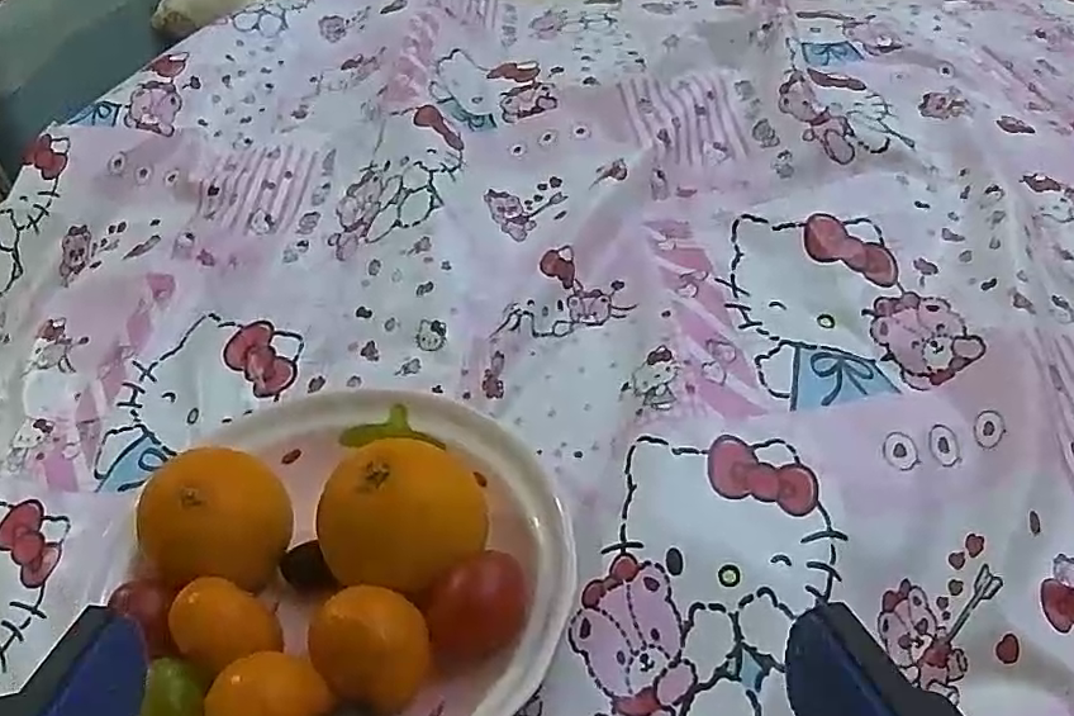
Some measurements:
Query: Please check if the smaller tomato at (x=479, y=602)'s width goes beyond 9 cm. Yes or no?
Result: no
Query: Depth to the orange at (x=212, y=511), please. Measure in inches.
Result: I'd estimate 10.9 in.
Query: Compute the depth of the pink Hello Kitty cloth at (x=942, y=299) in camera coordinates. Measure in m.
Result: That's 0.316 m.
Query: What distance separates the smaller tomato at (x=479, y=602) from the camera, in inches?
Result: It's about 9.9 in away.
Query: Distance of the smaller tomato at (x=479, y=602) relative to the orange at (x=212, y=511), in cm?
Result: They're about 10.5 cm apart.
